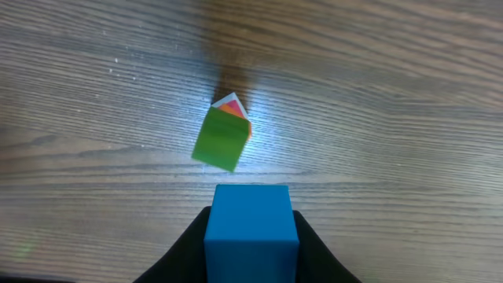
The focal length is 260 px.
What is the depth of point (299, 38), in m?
0.221
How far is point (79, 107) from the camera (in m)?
0.238
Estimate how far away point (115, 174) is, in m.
0.265
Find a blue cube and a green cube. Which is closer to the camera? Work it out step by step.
Blue cube: pixel (250, 238), depth ~ 7.6 cm
Green cube: pixel (215, 153), depth ~ 17.4 cm
Comparison: 7.6 < 17.4
Answer: blue cube
